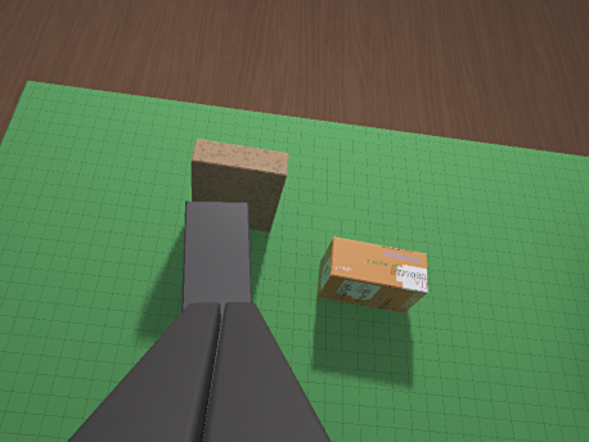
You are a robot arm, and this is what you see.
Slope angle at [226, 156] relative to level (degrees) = 0
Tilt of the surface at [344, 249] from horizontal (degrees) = 0
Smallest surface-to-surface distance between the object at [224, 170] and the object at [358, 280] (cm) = 4.2
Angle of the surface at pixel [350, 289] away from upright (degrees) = 0
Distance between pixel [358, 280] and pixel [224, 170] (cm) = 10.9
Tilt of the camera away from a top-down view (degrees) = 30
